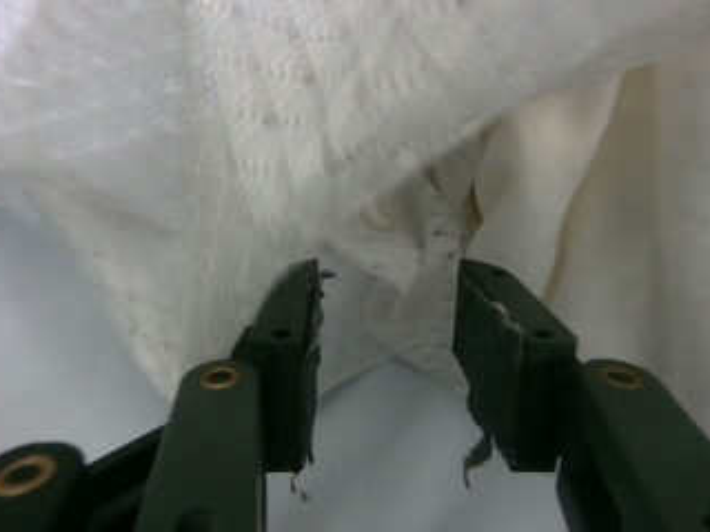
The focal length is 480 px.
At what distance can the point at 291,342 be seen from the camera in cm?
7.5

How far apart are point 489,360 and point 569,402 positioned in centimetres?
1.5

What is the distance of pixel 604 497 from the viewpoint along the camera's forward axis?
0.06 metres

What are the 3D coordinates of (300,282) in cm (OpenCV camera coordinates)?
(-1.0, 0.3, 9.3)

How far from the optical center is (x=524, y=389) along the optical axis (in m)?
0.07

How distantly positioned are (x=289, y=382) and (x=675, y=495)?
51 millimetres

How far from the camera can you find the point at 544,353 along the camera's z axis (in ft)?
0.24

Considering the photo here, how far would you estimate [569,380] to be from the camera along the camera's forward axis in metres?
0.07

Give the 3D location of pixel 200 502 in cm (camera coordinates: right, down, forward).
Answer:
(-1.6, 2.5, 5.0)

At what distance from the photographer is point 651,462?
5.3cm

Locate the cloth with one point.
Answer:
(435, 256)

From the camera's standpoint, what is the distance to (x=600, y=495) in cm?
6.2

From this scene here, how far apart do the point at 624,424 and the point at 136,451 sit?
62 millimetres

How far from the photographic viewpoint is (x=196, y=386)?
67mm

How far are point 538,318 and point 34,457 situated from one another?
2.89 inches
